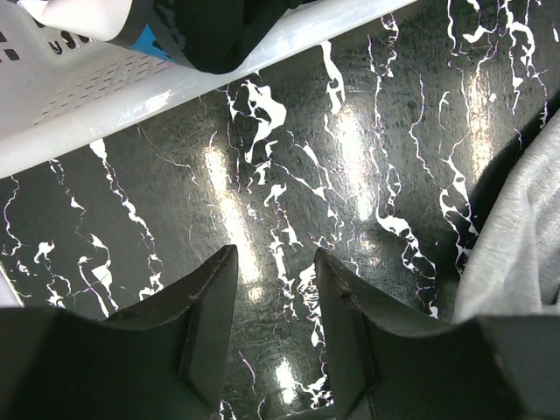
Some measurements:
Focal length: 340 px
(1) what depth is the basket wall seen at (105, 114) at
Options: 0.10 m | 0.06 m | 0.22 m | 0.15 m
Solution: 0.15 m
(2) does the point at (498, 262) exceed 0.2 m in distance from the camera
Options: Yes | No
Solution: Yes
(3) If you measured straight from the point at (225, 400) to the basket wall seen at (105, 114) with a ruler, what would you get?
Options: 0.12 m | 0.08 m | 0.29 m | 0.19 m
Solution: 0.29 m
